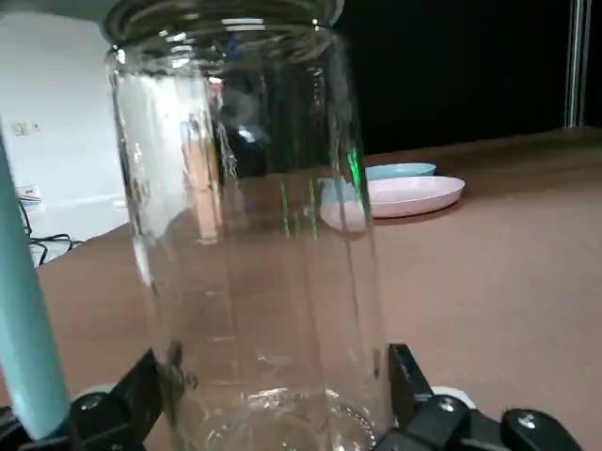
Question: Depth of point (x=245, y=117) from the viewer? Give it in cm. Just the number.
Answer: 9.7

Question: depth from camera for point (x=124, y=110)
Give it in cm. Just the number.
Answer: 9.2

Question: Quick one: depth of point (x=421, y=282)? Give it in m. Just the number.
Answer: 0.276

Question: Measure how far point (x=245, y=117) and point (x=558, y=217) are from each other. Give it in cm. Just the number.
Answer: 38.8

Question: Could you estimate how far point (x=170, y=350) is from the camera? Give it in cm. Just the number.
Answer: 11.3

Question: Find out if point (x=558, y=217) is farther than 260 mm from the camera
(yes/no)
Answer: yes

